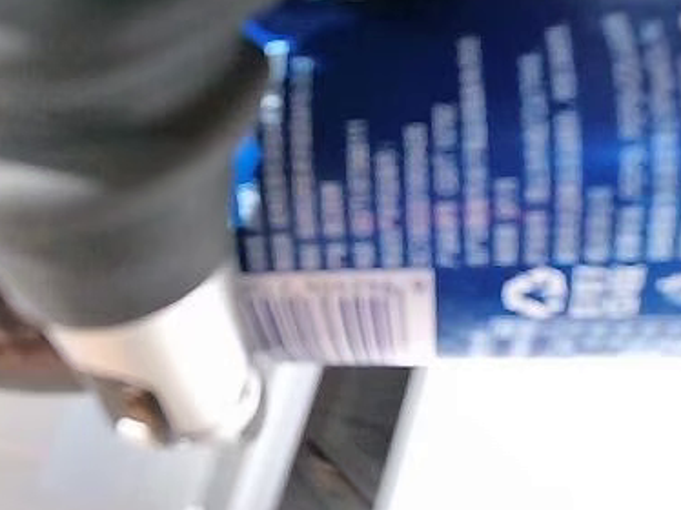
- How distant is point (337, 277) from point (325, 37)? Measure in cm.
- It comes to 3.8 centimeters.
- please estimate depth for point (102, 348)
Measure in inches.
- Roughly 3.1 inches from the viewpoint.
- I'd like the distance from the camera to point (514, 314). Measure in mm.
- That's 95 millimeters.
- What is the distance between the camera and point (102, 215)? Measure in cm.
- Roughly 6.0 centimeters.
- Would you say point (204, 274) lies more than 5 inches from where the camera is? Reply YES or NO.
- NO.
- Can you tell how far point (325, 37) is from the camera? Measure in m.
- Around 0.088 meters.
